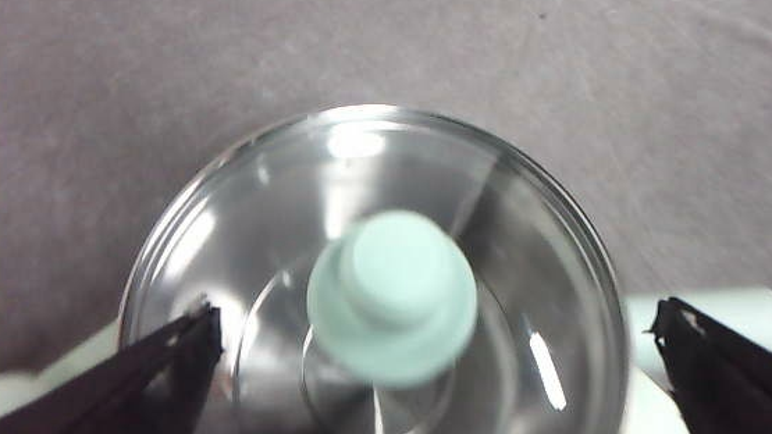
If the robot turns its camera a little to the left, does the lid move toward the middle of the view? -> No
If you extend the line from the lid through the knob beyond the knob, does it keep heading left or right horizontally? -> Left
